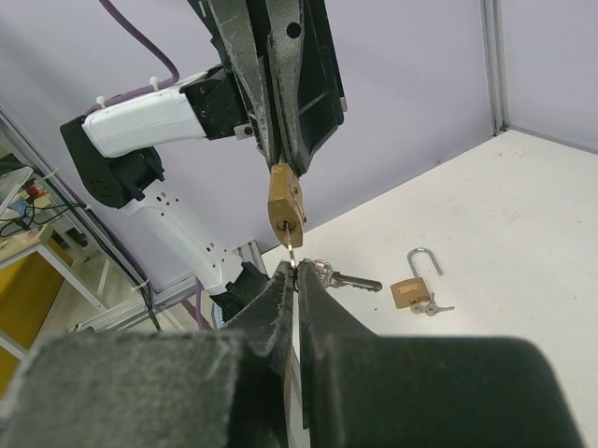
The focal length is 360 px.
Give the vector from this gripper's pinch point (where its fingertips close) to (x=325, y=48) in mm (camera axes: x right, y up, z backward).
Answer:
(17, 128, -74)

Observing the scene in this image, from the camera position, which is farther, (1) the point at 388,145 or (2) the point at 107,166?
(1) the point at 388,145

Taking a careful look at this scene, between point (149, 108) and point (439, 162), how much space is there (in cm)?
81.6

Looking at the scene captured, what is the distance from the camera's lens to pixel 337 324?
3.30 inches

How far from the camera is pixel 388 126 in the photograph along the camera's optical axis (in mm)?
899

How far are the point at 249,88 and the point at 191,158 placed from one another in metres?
0.649

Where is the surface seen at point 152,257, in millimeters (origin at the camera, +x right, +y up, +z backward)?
(-359, -74, -881)

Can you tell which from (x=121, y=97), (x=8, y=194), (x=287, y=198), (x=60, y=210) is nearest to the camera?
(x=287, y=198)

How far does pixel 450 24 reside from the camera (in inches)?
32.32

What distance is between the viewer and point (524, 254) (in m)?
0.593

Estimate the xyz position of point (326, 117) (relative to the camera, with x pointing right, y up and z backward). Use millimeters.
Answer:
(17, 69, -230)

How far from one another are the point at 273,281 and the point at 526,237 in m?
0.637

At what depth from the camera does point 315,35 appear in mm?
216

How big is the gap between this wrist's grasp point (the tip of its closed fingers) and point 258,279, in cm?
46.7

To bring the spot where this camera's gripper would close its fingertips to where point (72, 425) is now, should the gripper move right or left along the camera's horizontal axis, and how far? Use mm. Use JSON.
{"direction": "left", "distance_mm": 17}

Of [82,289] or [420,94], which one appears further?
[82,289]

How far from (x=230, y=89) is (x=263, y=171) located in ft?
1.771

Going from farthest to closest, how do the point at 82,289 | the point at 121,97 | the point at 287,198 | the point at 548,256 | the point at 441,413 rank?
the point at 82,289
the point at 548,256
the point at 121,97
the point at 287,198
the point at 441,413

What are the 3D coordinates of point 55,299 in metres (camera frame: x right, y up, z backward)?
(-1.890, -0.560, -2.777)

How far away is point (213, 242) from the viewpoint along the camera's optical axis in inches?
22.18

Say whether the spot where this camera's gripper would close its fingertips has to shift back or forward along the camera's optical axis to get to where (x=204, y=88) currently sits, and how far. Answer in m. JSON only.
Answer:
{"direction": "forward", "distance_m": 0.188}

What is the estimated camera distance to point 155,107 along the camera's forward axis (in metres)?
0.378

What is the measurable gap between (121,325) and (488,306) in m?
0.799

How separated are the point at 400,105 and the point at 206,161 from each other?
483 millimetres

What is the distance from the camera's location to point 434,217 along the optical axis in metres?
0.748

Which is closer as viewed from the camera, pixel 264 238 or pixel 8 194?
pixel 8 194

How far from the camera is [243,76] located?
194 millimetres
